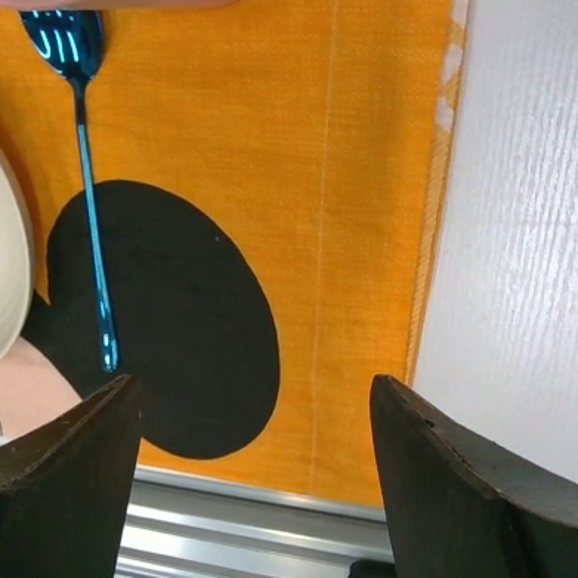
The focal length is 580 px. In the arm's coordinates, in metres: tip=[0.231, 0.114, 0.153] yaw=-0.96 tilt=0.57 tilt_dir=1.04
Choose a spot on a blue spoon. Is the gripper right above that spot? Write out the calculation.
Blue spoon: pixel (67, 39)
Where the gripper would land: (333, 247)
Gap right in the picture ≈ -0.120 m
Gap up in the picture ≈ 0.090 m
Picture right, in the arm's axes = (cos(yaw), sin(yaw)) = (cos(-0.96), sin(-0.96)) = (0.574, -0.819)
Picture up, in the arm's axes = (-sin(yaw), cos(yaw)) = (0.819, 0.574)
Move = gap right × picture right + gap up × picture up = -0.120 × (0.574, -0.819) + 0.090 × (0.819, 0.574) = (0.005, 0.150) m
Goal = tip + move = (0.231, 0.114) + (0.005, 0.150) = (0.236, 0.264) m
Distance to move = √(0.005² + 0.150²) = 0.150 m
Lined up (within 0.02 m)? 0.150 ≥ 0.02, so no
